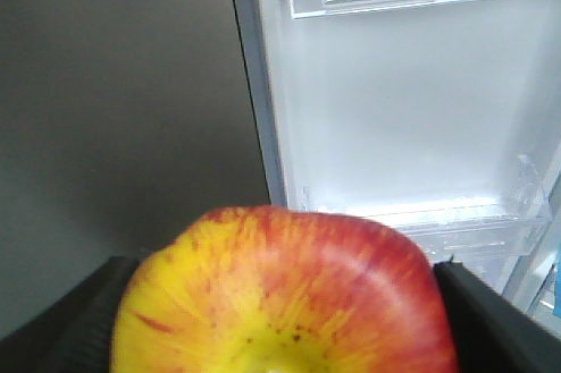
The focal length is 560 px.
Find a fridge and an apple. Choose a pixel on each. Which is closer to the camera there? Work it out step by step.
Fridge: pixel (451, 58), depth: about 55.0 cm
Apple: pixel (284, 330), depth: about 9.4 cm
Compare the depths: 9.4 < 55.0
Closer to the camera: apple
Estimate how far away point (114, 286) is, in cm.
10.1
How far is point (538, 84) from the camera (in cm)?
58.2
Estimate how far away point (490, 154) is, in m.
0.67
